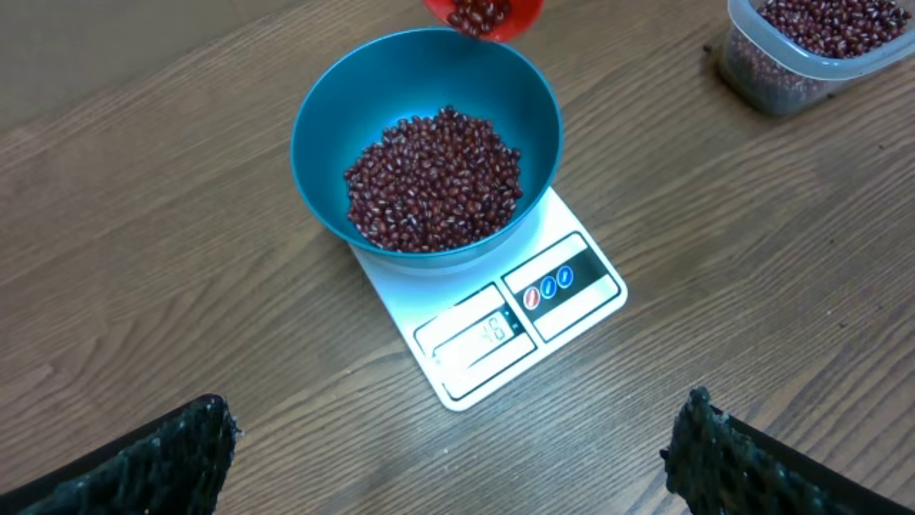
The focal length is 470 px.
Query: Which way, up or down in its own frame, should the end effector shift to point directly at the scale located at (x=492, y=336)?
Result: down
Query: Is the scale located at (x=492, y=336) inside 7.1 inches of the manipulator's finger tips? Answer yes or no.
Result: no
